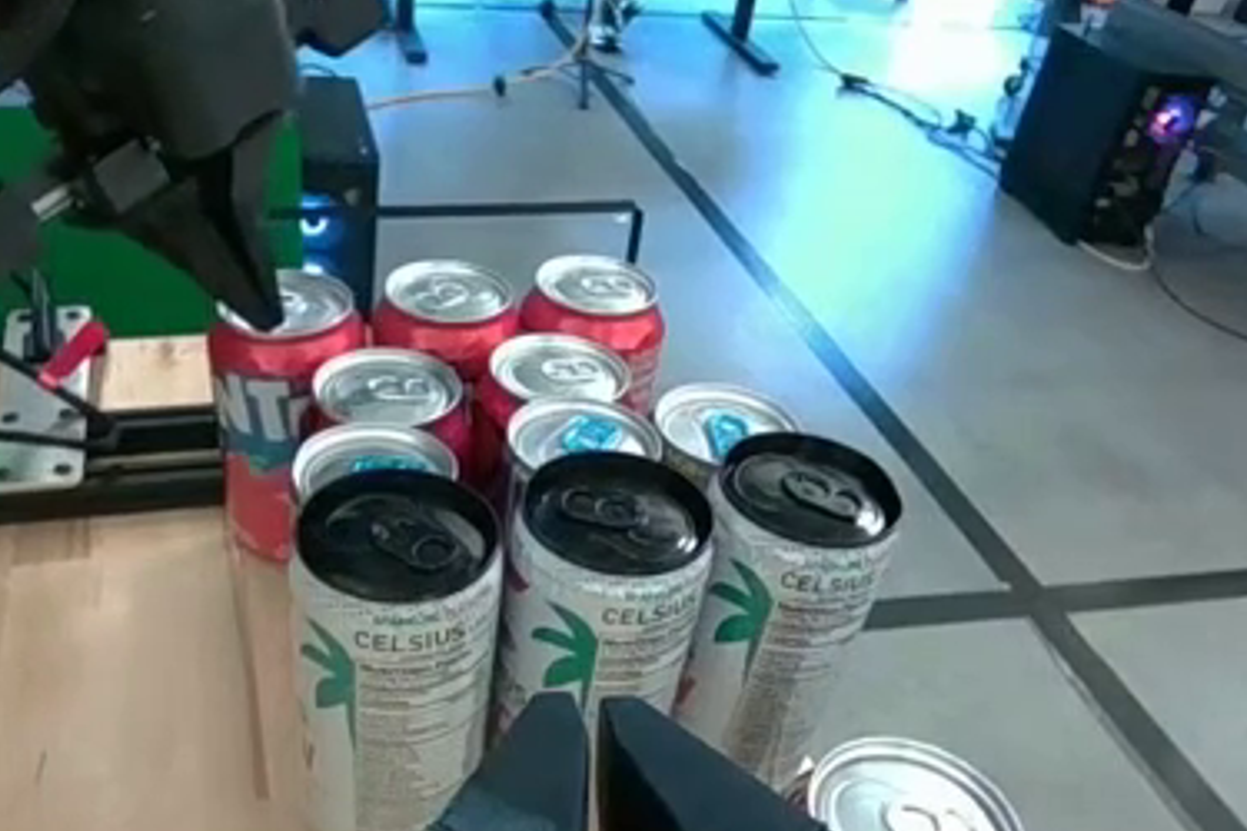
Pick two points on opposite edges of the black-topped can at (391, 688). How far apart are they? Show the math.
True size ≈ 5.1 cm
Edge pixels: (297, 688), (487, 688)
Size in the image = 487 − 297 = 190 px
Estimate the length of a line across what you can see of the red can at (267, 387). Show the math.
True size ≈ 10.8 cm
Edge pixels: (226, 504), (309, 273)
Size in the image = √((309 − 226)² + (504 − 273)²) = 245 px
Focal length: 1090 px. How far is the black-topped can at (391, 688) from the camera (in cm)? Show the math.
Depth = focal length × true size / size in the image = 1090 × 5.1 / 190 = 29.3 cm
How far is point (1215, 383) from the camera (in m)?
2.563
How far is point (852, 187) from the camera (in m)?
3.315
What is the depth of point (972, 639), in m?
1.807
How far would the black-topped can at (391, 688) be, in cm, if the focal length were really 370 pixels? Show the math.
Depth = focal length × true size / size in the image = 370 × 5.1 / 190 = 9.9 cm
